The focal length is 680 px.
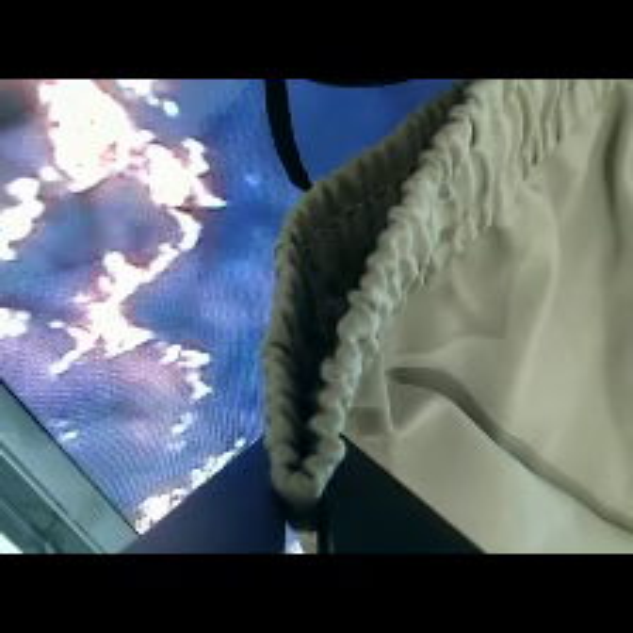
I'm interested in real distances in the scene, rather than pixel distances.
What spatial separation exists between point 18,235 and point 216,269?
5.2 cm

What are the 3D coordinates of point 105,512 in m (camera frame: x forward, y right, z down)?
(0.194, -0.054, 0.053)

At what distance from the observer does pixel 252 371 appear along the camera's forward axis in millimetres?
201

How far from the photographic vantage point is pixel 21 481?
181mm

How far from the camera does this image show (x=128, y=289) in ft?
0.589

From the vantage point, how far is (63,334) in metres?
0.175

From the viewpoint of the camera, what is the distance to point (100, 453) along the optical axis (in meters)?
0.189

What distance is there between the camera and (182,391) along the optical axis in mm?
194

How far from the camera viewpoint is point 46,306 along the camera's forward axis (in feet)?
0.563

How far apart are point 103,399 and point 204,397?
29mm

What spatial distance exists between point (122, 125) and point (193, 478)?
4.05 inches

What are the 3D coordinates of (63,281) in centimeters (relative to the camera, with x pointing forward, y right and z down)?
(17.2, -5.9, -1.2)

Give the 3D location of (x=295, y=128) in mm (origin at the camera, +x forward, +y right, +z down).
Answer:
(185, 0, -54)

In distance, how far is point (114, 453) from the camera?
7.50 inches

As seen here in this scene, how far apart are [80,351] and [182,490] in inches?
2.11

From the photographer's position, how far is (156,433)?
0.195m

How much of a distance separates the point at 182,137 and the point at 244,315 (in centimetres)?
5.2

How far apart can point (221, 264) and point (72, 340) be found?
4.5 centimetres
